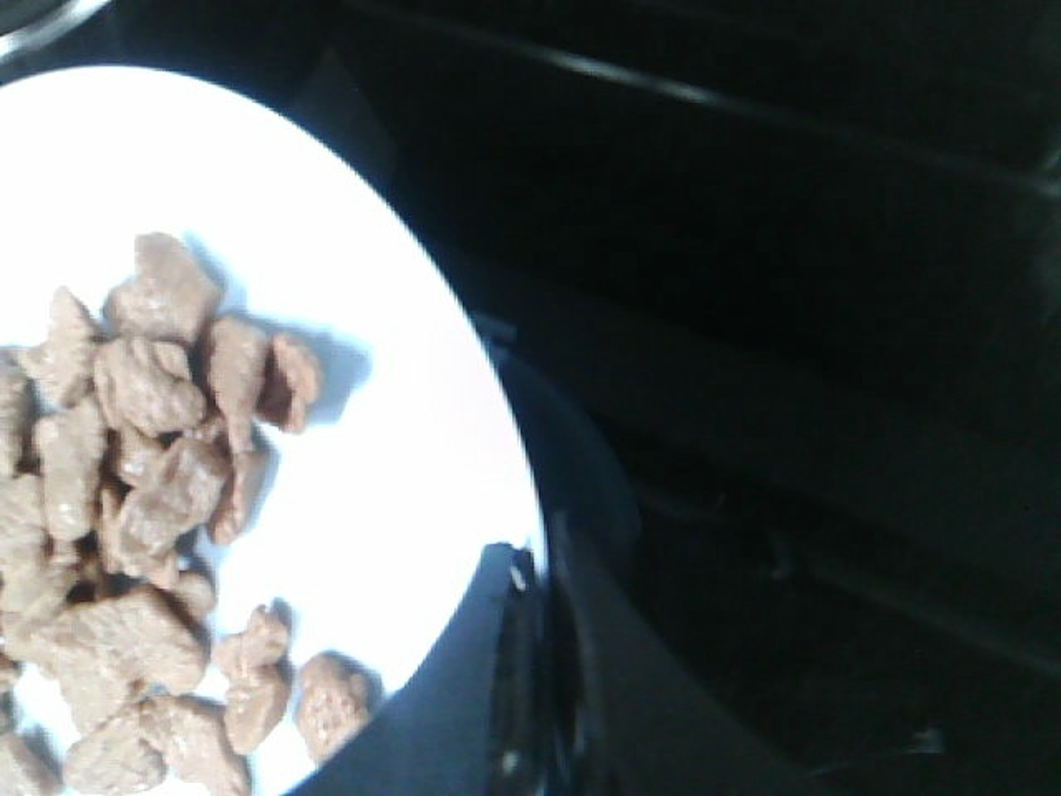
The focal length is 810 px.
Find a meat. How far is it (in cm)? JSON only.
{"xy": [168, 302], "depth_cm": 15.0}
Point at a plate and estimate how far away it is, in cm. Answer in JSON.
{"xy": [406, 473], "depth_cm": 13.8}
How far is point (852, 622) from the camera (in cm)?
17.5
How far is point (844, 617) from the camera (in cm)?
17.5
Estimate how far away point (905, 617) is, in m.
0.173
